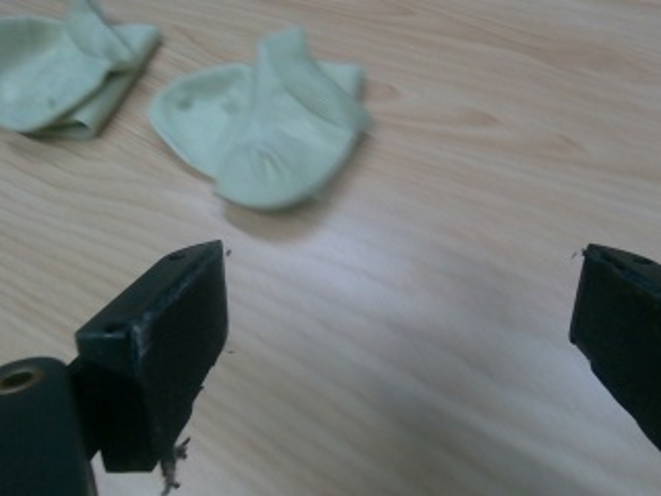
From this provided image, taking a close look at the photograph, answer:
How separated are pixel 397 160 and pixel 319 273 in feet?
0.211

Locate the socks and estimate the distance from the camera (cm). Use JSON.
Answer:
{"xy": [275, 141], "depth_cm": 19.3}

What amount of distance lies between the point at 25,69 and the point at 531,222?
27.4cm

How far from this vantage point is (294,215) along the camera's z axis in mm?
190

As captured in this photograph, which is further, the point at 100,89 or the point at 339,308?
the point at 100,89

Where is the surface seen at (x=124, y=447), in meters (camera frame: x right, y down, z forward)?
(-0.031, 0.030, 0.070)

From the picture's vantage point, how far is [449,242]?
176 mm

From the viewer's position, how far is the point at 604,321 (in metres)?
0.083

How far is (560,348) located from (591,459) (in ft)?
0.116

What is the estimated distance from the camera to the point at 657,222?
0.172 metres

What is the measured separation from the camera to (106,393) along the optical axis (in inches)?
2.63

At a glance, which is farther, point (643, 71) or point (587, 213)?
point (643, 71)

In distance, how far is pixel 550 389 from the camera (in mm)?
145

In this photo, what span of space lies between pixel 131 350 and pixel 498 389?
0.122 meters

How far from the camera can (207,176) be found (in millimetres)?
204

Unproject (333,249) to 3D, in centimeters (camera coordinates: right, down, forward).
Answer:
(0.1, 0.0, 18.0)

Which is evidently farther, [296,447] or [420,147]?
[420,147]

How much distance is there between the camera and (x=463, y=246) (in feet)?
0.573
